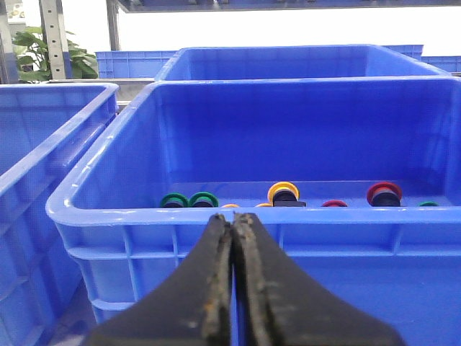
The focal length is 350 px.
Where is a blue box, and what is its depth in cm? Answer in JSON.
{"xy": [359, 60], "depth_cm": 79.2}
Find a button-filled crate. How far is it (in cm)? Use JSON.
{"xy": [333, 136], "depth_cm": 51.4}
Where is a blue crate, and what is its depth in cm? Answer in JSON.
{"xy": [114, 64], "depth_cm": 151.9}
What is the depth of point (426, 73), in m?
0.544
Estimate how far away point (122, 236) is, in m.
0.212
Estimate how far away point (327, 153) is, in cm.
52.6
